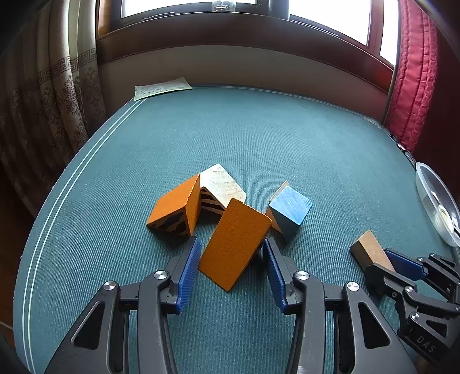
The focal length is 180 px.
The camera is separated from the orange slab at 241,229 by 10.8 centimeters.
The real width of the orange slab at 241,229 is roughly 3.0 centimeters.
